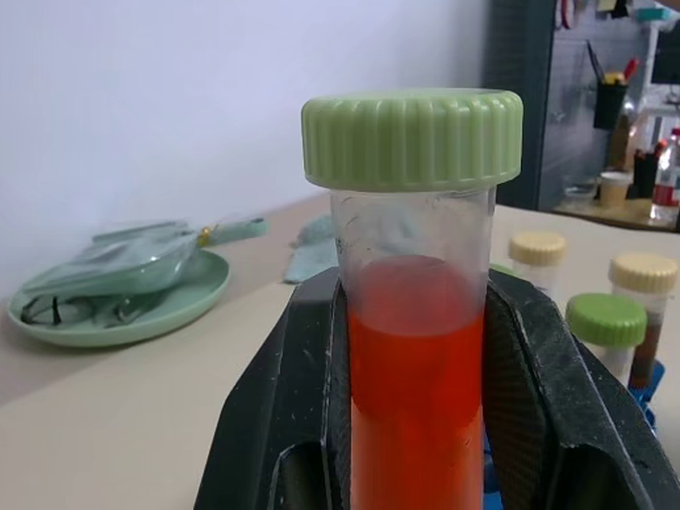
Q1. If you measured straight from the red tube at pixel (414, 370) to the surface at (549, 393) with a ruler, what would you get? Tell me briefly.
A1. It comes to 0.025 m.

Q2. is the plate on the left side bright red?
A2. no, the plate on the left is light green.

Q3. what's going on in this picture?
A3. a black gripper is holding a clear tube of red liquid with a green cap over a pale table, with more capped tubes and a light green plate in the background.

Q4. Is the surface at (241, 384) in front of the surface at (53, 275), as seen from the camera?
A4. yes

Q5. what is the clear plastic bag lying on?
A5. it's lying on the plate on the left side of the table.

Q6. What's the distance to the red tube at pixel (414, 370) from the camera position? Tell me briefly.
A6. The depth is 0.082 m.

